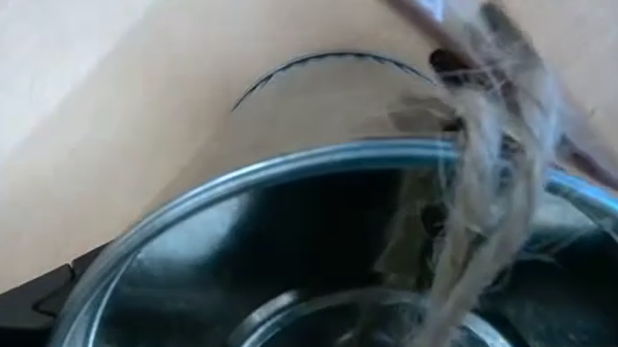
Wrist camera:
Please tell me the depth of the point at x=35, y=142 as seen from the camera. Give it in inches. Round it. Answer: 5 in
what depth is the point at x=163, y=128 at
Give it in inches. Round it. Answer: 5 in
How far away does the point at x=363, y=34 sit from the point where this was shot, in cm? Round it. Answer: 12 cm
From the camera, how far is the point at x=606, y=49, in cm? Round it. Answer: 13 cm
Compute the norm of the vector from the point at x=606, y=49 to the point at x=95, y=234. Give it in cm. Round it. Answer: 16 cm
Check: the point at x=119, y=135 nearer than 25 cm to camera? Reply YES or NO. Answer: YES
